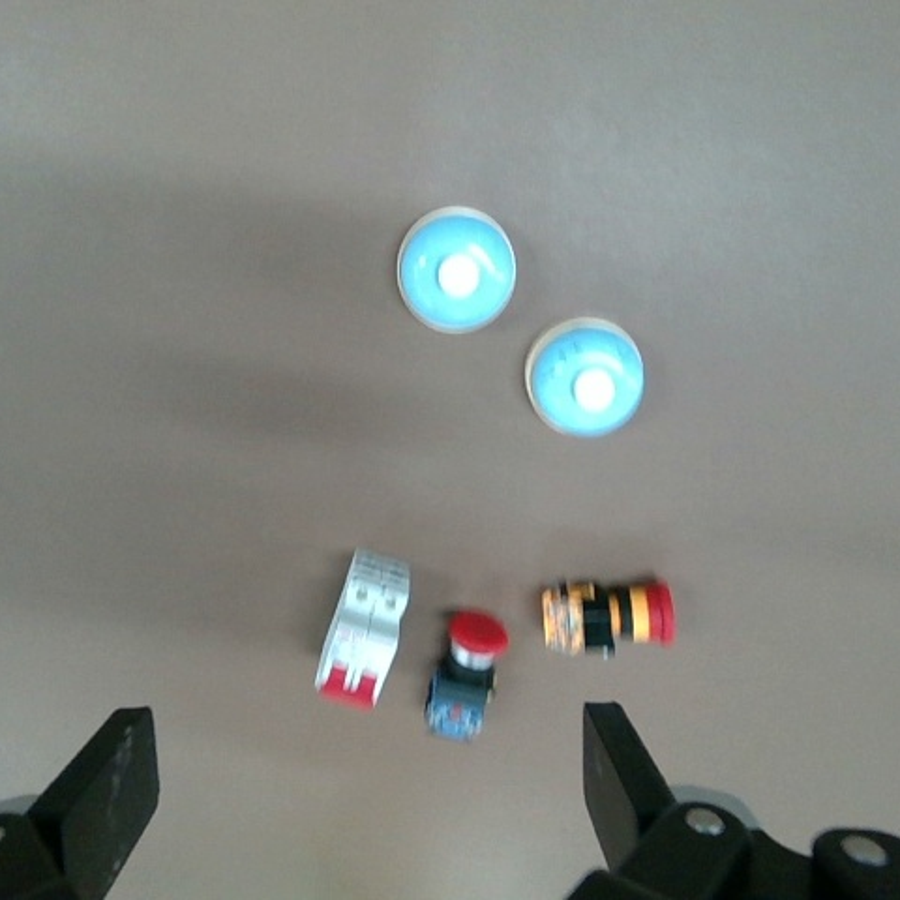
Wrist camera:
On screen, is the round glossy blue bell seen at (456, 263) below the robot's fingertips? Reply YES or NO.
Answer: NO
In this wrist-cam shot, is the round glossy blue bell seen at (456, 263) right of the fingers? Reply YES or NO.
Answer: YES
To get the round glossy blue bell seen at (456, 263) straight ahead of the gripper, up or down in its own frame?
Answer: up
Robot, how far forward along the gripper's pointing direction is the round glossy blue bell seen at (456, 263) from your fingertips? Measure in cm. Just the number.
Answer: 21.0
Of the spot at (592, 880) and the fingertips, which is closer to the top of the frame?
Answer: the fingertips
